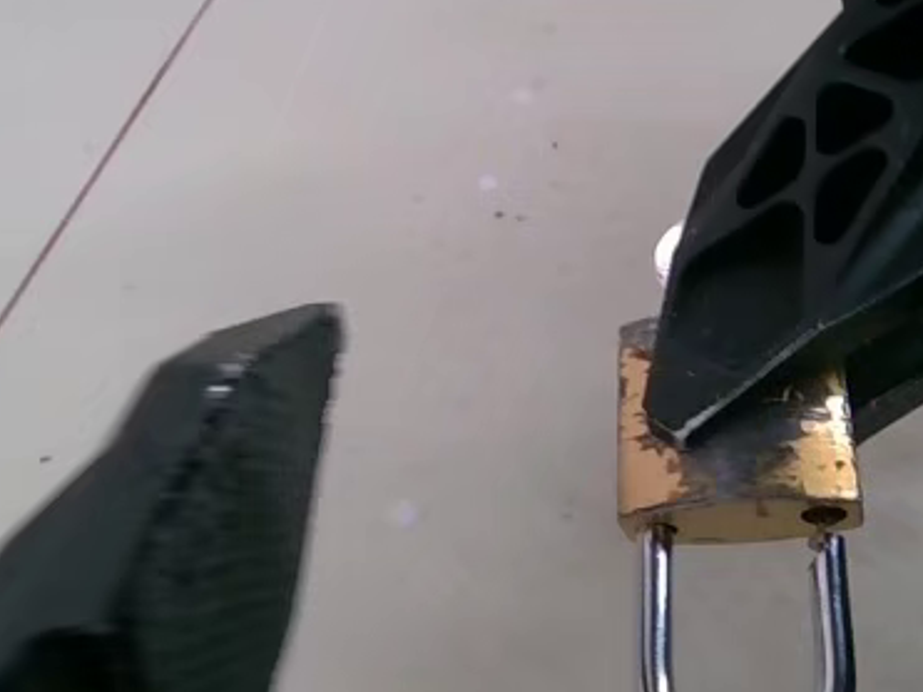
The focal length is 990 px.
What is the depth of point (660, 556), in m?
0.100
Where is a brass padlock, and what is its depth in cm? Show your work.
Pixel: (769, 476)
Edges: (644, 557), (845, 561)
Span in the image = sqrt((845 - 644)^2 + (561 - 557)^2) = 201 px
Real span ≈ 2.0 cm
Distance from the camera = focal length * real span / span in the image = 990 * 2.0 / 201 = 9.9 cm
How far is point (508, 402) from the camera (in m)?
0.195
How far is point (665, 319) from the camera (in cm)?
10.6
